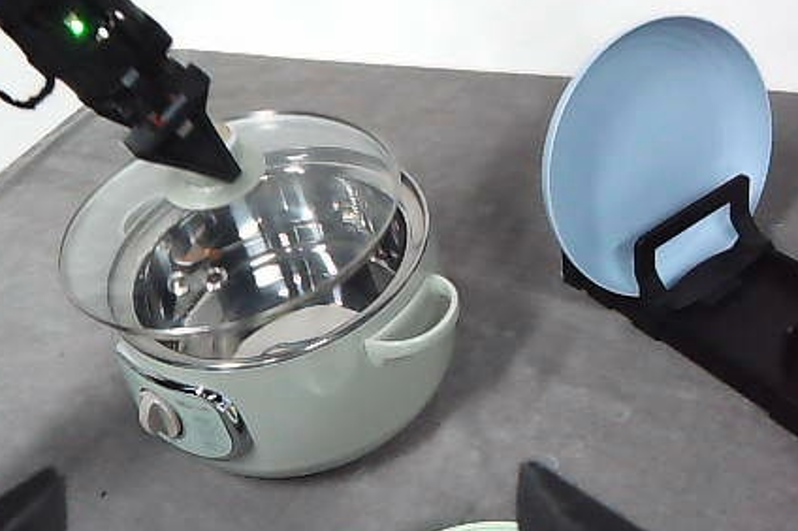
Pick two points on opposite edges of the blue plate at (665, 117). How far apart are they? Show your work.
Physical size ≈ 19.2 cm
Opposite edges: (551, 221), (757, 72)
Size in the image = √((757 - 551)² + (221 - 72)²) = 254 px
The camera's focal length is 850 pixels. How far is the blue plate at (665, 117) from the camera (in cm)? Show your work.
Depth = focal length × physical size / size in the image = 850 × 19.2 / 254 = 64.3 cm
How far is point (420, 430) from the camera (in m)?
0.621
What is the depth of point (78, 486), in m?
0.664
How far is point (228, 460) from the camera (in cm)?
58.2
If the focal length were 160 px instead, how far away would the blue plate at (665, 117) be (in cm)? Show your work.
Depth = focal length × physical size / size in the image = 160 × 19.2 / 254 = 12.1 cm
